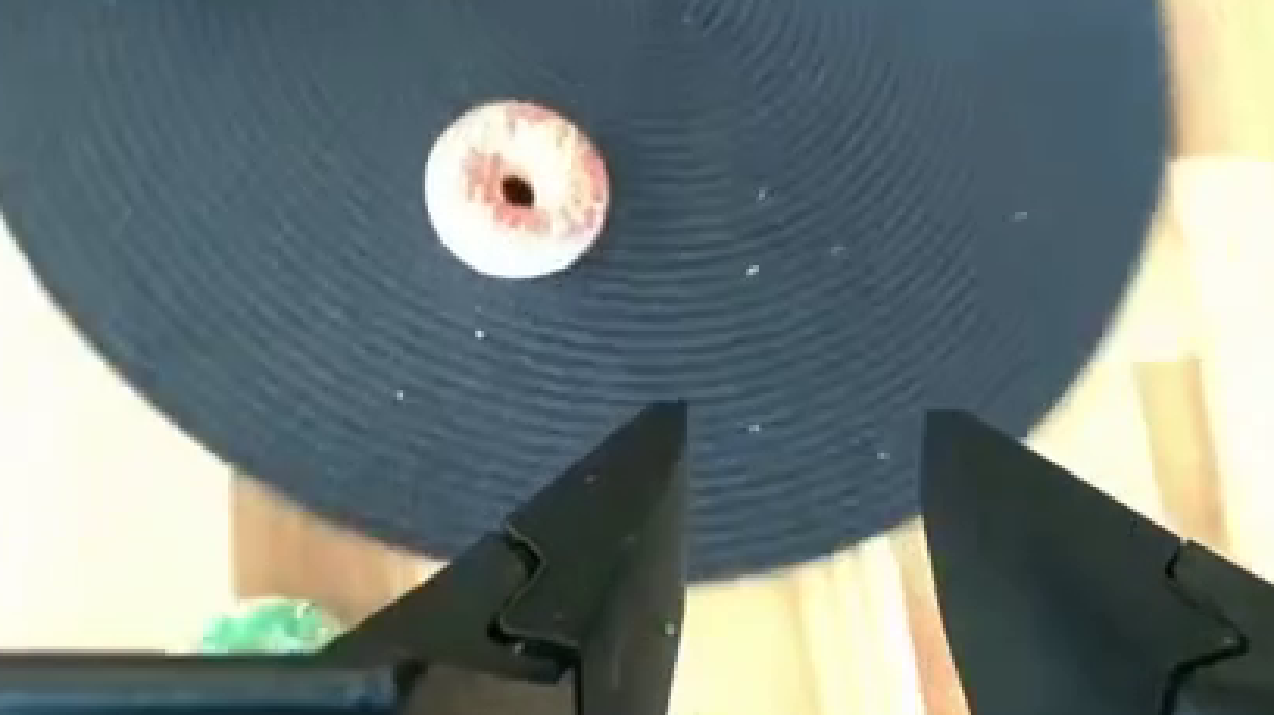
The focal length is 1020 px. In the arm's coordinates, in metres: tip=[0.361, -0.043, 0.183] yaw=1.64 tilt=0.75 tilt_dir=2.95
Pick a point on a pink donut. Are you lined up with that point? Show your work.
Pink donut: at (513, 192)
Going straight down, the gripper lands at: (613, 595)
Offset right in the picture ≈ -0.037 m
Offset up in the picture ≈ 0.109 m
Picture right, in the arm's axes = (cos(yaw), sin(yaw)) = (cos(1.64), sin(1.64)) = (-0.069, 0.998)
Picture up, in the arm's axes = (-sin(yaw), cos(yaw)) = (-0.998, -0.069)
Move = offset right × picture right + offset up × picture up = -0.037 × (-0.069, 0.998) + 0.109 × (-0.998, -0.069) = (-0.106, -0.044) m
Goal = tip + move = (0.361, -0.043) + (-0.106, -0.044) = (0.255, -0.087) m
Length of the move = √((-0.106)² + (-0.044)²) = 0.115 m
Lined up (within 0.02 m)? 0.115 ≥ 0.02, so no
